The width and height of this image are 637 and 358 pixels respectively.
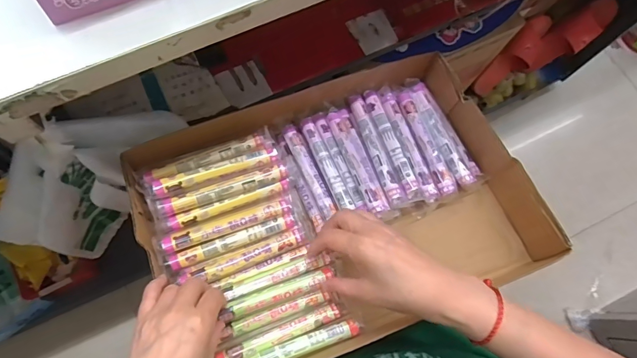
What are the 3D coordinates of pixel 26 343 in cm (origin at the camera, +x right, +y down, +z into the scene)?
(-73.1, 41.1, 92.9)

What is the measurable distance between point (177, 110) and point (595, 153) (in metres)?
1.416

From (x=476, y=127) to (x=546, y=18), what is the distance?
876 mm

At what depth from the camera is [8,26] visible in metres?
0.265

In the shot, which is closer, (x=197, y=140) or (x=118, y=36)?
(x=118, y=36)

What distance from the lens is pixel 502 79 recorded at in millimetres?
1266

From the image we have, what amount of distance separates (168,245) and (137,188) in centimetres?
7.3

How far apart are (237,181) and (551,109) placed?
1.401 meters

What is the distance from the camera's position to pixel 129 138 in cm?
51.0

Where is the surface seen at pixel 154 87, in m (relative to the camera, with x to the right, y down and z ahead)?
(-0.263, -0.146, 0.622)

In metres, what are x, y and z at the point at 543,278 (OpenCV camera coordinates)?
(0.641, 0.289, 1.243)

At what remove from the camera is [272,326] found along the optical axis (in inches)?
17.31

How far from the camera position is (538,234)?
47.5 cm

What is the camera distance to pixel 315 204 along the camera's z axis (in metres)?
0.482

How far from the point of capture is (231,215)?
0.457 m

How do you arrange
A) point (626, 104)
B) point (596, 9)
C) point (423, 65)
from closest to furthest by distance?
point (423, 65) → point (596, 9) → point (626, 104)

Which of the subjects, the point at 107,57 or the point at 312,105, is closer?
the point at 107,57

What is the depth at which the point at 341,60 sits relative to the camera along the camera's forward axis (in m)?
0.681

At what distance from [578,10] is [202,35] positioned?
1192mm

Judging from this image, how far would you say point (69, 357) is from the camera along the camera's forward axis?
988 mm

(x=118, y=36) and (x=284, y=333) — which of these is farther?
(x=284, y=333)

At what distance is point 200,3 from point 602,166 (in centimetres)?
154.5

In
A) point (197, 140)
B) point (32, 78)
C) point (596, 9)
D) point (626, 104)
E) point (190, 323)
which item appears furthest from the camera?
point (626, 104)
